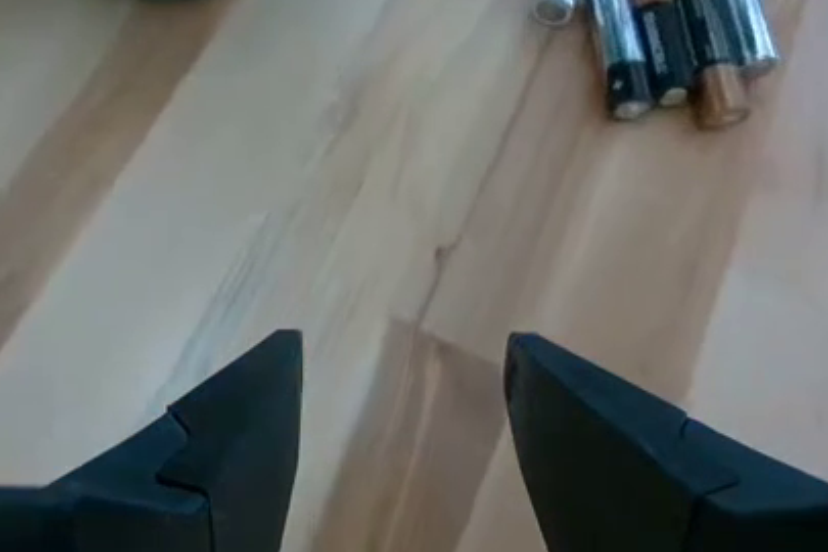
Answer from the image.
Prompt: If I draw an arrow from the gripper to the black-and-copper battery located at (659, 21), does it point left or right?
Options: left | right
Response: right

Prompt: After a horizontal flip (left swapped with right), which half of the image would the black-and-copper battery located at (659, 21) be in, right or left?
Options: left | right
Response: left

Prompt: Would shifting the gripper slightly leftward, as seen by the camera, bring it nearer to the black-and-silver battery located at (618, 43)?
Options: no | yes
Response: no

